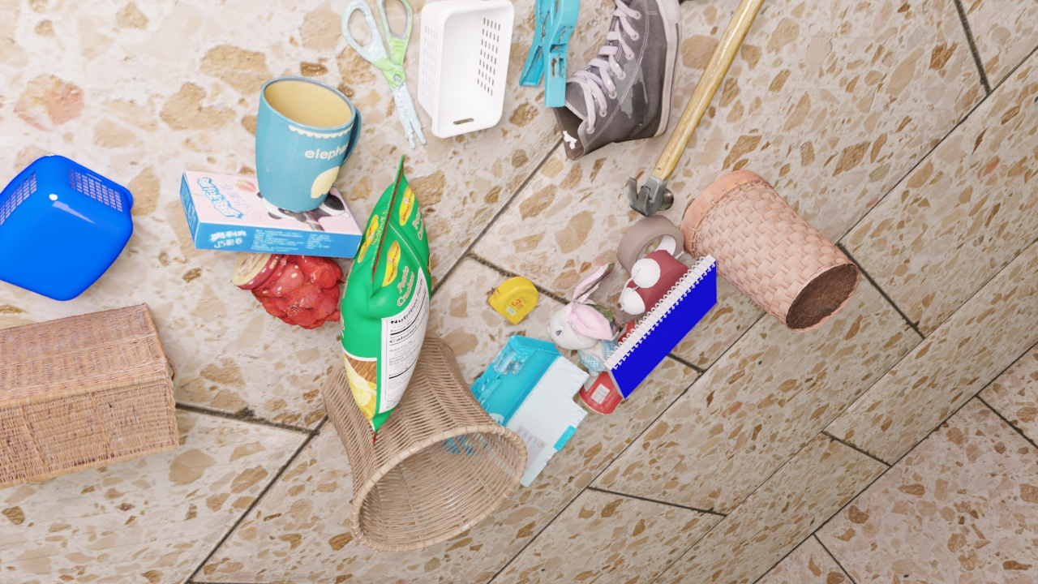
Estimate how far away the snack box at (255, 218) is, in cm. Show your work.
Edges: (183, 209), (358, 225)
Actual size ≈ 17.0 cm
Apparent size = √((358 − 183)² + (225 − 209)²) = 176 px
Focal length ≈ 740 px
Depth = focal length × actual size / apparent size = 740 × 17.0 / 176 = 71.5 cm
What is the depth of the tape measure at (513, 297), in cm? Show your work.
Edges: (530, 280), (499, 313)
Actual size ≈ 6.0 cm
Apparent size = √((530 − 499)² + (313 − 280)²) = 45 px
Depth = focal length × actual size / apparent size = 740 × 6.0 / 45 = 98.7 cm
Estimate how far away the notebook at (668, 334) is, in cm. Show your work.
Edges: (716, 270), (613, 379)
Actual size ≈ 21.7 cm
Apparent size = √((716 − 613)² + (379 − 270)²) = 150 px
Depth = focal length × actual size / apparent size = 740 × 21.7 / 150 = 107.1 cm
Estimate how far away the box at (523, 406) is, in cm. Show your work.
Edges: (513, 335), (527, 486)
Actual size ≈ 23.2 cm
Apparent size = √((527 − 513)² + (486 − 335)²) = 152 px
Depth = focal length × actual size / apparent size = 740 × 23.2 / 152 = 112.9 cm
